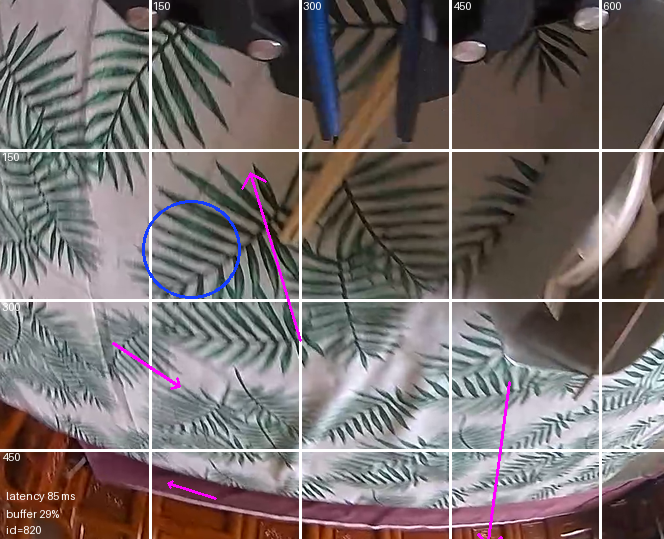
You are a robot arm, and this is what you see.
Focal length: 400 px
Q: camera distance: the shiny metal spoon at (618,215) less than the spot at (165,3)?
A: No.
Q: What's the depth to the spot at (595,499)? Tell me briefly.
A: 108.4 cm from the camera.
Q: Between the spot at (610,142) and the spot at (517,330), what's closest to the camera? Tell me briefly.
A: The spot at (610,142) is closer.
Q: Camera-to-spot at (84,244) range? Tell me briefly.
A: 22.4 cm.
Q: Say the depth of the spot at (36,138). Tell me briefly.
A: 17.8 cm, roughly.
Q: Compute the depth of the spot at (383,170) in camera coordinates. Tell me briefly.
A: Around 18.7 cm.
